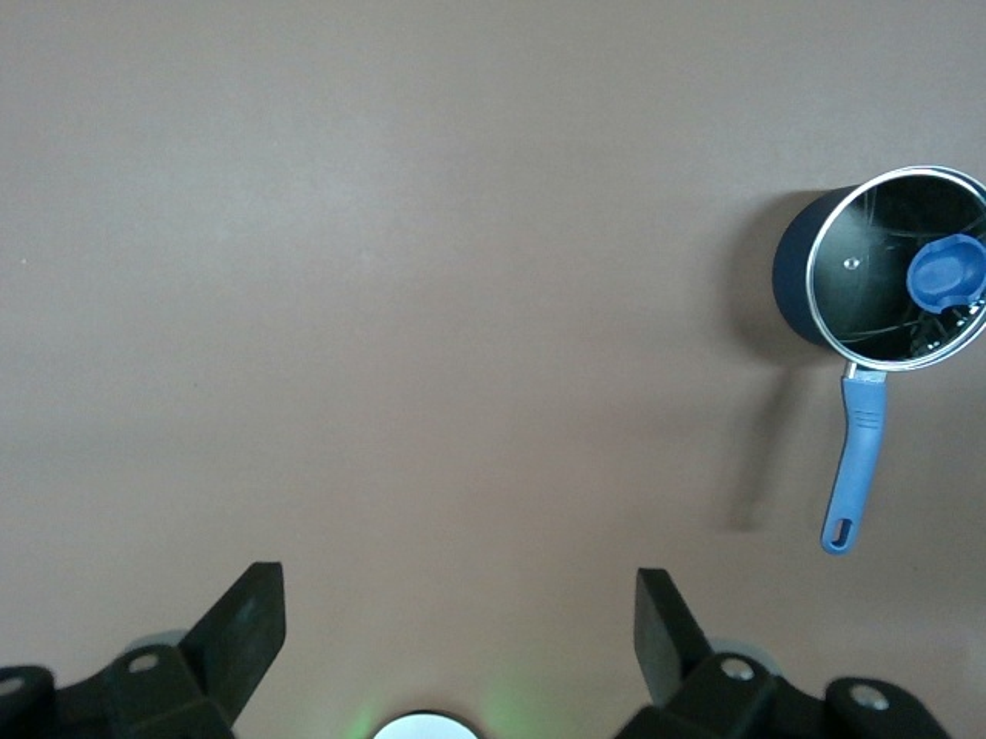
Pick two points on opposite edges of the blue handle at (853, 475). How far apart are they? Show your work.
Actual span ≈ 16.9 cm
Edges: (842, 553), (868, 370)
Span in pixels = sqrt((868 - 842)^2 + (553 - 370)^2) = 185 px
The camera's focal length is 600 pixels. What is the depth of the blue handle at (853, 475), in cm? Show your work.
Distance = focal length * actual span / span in pixels = 600 * 16.9 / 185 = 54.8 cm
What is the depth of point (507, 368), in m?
0.610
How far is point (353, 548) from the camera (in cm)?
65.6
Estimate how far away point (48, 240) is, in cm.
59.4
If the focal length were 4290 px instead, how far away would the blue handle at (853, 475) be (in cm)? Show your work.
Distance = focal length * actual span / span in pixels = 4290 * 16.9 / 185 = 391.9 cm
